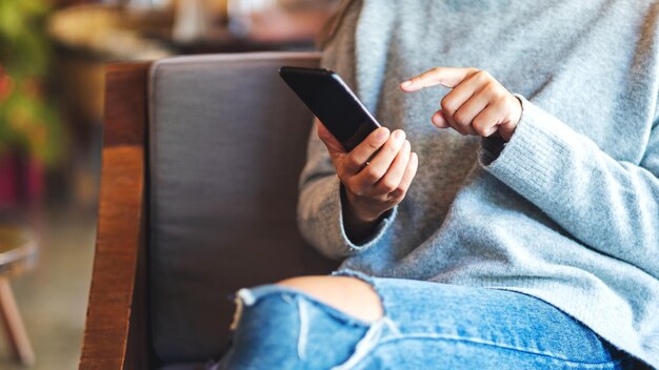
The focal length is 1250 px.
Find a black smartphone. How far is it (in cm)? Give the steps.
Position in the image: (332, 103)
Edge pixels: (282, 66), (366, 136)
Size in the image = √((366 - 282)² + (136 - 66)²) = 109 px
Actual size ≈ 12.6 cm
Depth = focal length · actual size / size in the image = 1250 · 12.6 / 109 = 144.5 cm
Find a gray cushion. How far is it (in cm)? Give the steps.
Position in the image: (222, 191)
Edge pixels: (197, 360), (241, 55)
Size in the image = √((241 - 197)² + (360 - 55)²) = 308 px
Actual size ≈ 44.4 cm
Depth = focal length · actual size / size in the image = 1250 · 44.4 / 308 = 180.2 cm
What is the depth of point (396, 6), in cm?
172.3
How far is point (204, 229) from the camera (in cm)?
179.6
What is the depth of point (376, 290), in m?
1.319
